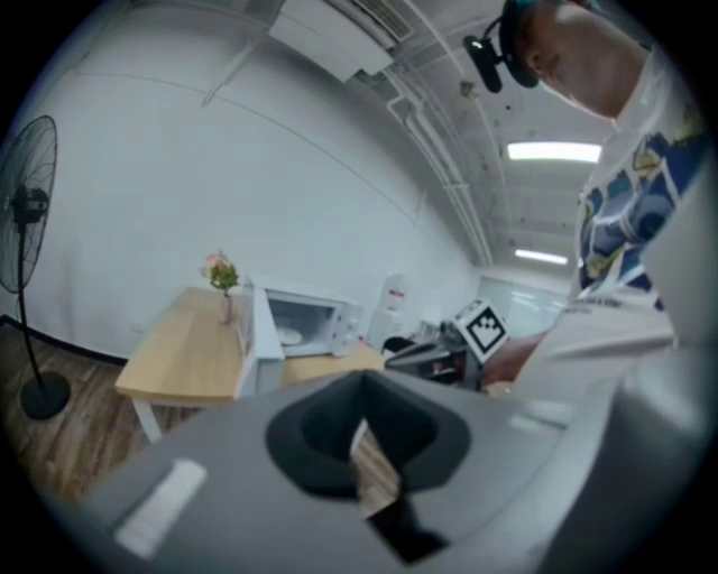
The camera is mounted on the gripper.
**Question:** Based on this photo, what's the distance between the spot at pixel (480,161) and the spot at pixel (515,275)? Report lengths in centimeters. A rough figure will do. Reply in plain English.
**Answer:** From the spot at pixel (480,161) to the spot at pixel (515,275) it is 329 cm.

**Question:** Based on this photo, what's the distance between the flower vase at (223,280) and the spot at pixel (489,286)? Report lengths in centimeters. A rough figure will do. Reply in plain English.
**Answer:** From the flower vase at (223,280) to the spot at pixel (489,286) it is 565 cm.

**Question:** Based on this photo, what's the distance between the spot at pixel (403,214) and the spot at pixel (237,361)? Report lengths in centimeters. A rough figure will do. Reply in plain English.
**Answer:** From the spot at pixel (403,214) to the spot at pixel (237,361) it is 219 cm.

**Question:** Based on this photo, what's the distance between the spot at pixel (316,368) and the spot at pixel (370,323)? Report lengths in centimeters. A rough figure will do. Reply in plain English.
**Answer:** From the spot at pixel (316,368) to the spot at pixel (370,323) it is 148 cm.

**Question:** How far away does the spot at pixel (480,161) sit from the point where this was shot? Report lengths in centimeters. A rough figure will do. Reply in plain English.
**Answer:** From where the picture was taken, the spot at pixel (480,161) is about 222 cm away.

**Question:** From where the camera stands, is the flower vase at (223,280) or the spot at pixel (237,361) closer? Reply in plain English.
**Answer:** Between the flower vase at (223,280) and the spot at pixel (237,361), the lens is nearest to the spot at pixel (237,361).

